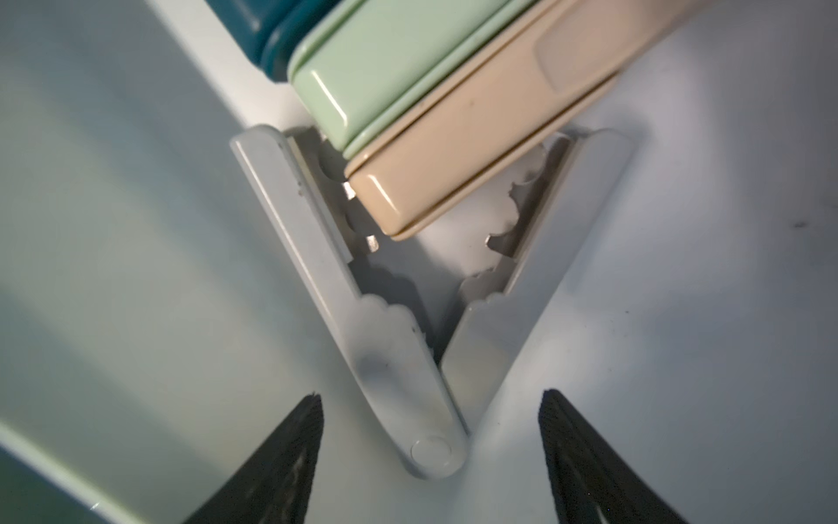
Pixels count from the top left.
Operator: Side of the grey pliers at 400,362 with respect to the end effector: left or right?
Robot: From what I can see, left.
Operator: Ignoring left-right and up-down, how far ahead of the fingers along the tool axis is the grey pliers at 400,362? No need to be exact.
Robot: The grey pliers at 400,362: 0.02 m.
